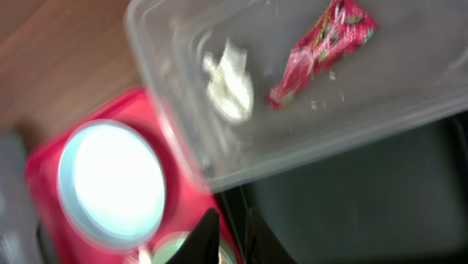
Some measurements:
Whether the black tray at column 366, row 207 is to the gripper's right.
yes
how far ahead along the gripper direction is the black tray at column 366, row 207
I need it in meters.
0.141
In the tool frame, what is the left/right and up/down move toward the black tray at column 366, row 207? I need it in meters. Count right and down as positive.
[0.156, 0.122]
